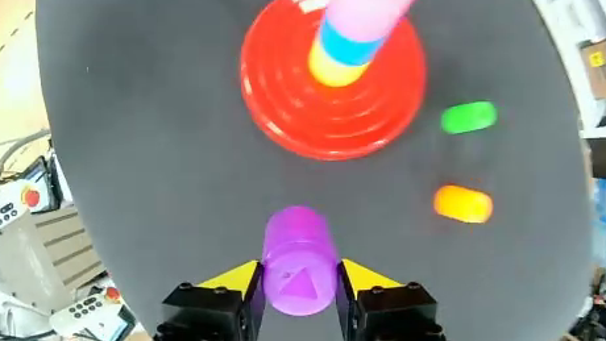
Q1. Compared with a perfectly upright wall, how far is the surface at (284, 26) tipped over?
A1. around 85°

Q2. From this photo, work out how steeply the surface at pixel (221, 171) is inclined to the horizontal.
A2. around 0°

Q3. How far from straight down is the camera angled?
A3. around 5°

